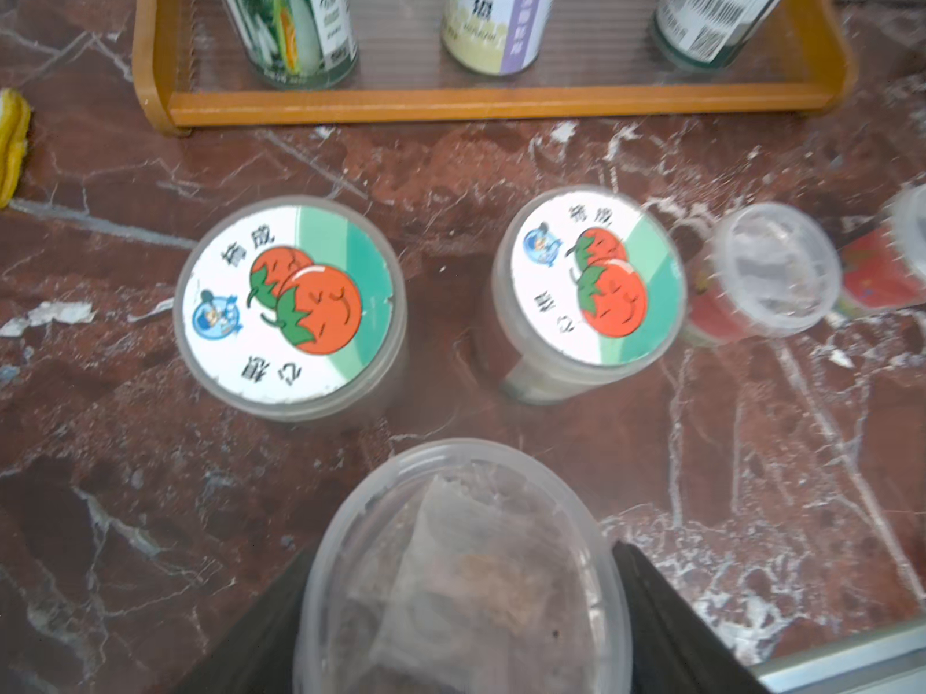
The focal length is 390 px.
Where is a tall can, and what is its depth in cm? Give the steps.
Location: (491, 30)
Endpoints: (442, 37), (541, 37)
Span in pixels = 541 − 442 = 99 px
Real span ≈ 6.8 cm
Depth = focal length × real span / span in pixels = 390 × 6.8 / 99 = 26.8 cm
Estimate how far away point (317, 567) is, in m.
0.079
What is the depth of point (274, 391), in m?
0.137
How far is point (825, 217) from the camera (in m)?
0.303
